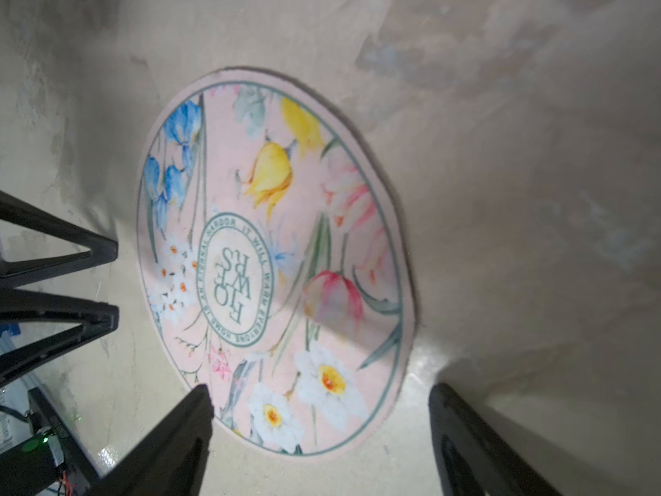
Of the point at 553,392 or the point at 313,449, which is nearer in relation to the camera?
the point at 553,392

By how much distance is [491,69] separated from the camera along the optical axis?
77 mm

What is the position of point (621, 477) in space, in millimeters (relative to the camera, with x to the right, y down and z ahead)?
(79, 59, 79)

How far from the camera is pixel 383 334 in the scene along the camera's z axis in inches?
4.20

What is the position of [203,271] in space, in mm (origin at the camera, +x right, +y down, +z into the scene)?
(-72, 12, 154)

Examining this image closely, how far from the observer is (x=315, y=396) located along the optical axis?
12.9 cm

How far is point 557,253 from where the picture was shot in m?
0.077

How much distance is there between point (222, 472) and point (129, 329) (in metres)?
0.121

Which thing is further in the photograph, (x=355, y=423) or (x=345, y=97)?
(x=355, y=423)

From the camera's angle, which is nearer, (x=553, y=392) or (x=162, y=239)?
(x=553, y=392)

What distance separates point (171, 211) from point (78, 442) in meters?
0.383

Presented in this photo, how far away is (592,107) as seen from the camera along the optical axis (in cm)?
6.9

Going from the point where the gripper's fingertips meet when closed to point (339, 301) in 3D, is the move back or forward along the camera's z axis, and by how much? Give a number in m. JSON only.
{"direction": "forward", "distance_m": 0.018}

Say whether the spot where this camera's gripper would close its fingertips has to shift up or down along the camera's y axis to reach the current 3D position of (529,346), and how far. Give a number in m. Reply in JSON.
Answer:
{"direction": "up", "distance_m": 0.023}

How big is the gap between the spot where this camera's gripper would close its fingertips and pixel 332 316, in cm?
3.2

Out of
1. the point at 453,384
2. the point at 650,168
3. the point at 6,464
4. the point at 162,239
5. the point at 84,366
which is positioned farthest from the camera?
the point at 6,464

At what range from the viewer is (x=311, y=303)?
121 millimetres

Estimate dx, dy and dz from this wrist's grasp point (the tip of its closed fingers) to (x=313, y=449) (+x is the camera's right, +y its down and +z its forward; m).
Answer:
(-0.006, 0.041, 0.040)

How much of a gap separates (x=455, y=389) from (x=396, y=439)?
1.34 inches

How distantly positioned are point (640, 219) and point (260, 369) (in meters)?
0.149

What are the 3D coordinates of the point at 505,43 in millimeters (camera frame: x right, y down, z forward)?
(46, -50, 75)

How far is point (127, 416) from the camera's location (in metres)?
0.245

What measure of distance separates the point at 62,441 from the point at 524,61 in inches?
21.82

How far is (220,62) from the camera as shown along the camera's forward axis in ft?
0.402

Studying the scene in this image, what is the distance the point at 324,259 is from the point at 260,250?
3.5 cm

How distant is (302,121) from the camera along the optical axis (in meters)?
0.107

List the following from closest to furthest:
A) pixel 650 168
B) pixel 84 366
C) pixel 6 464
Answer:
1. pixel 650 168
2. pixel 84 366
3. pixel 6 464
